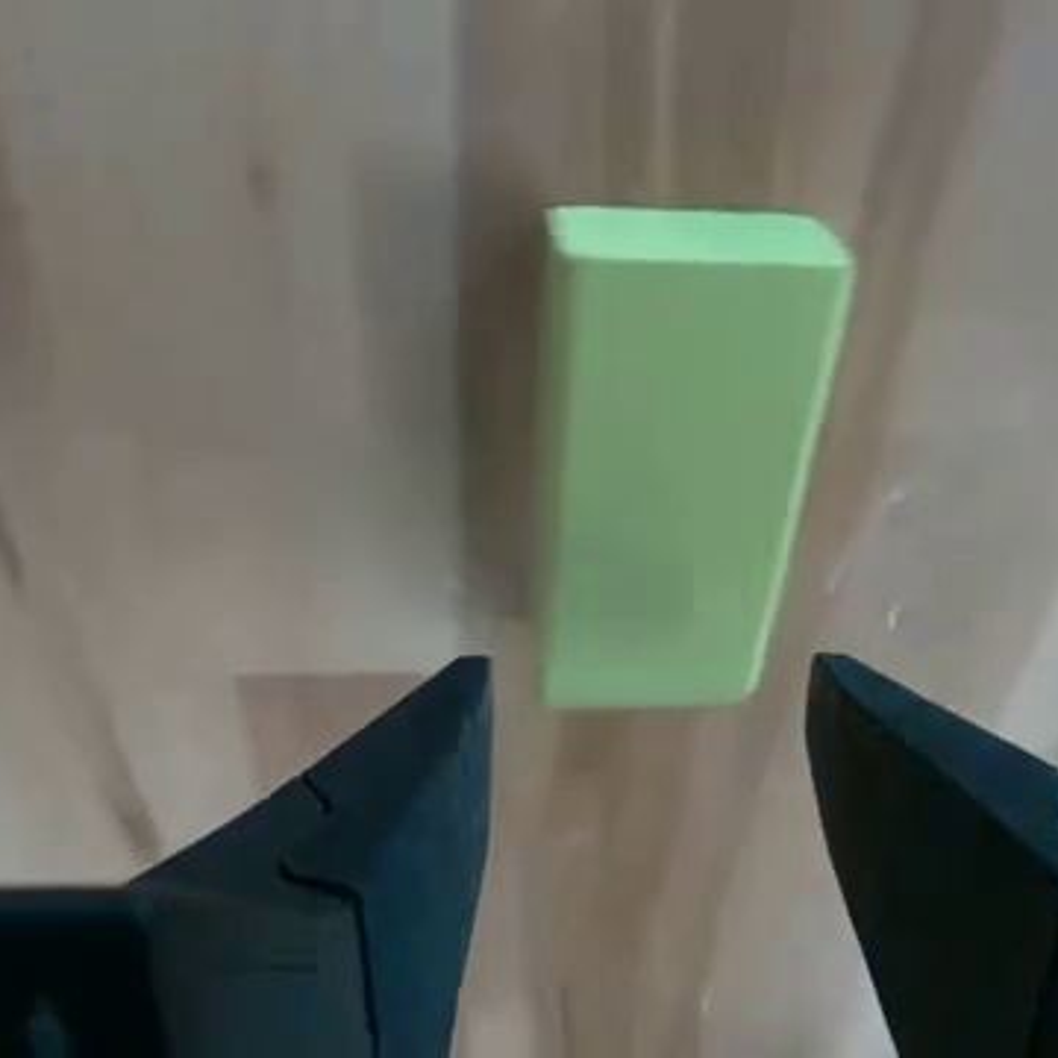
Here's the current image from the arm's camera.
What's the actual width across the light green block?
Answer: 3.1 cm wide.
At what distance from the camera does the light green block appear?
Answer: Around 9.8 cm.
